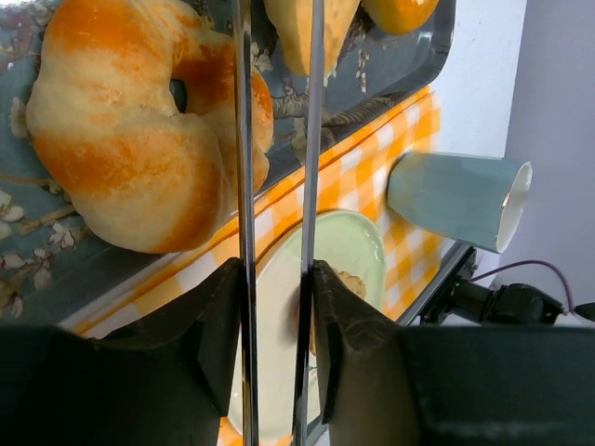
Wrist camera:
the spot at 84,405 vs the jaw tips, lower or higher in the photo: Lower
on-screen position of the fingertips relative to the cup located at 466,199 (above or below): Below
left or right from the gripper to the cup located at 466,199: Right
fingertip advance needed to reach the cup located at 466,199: 0.131 m
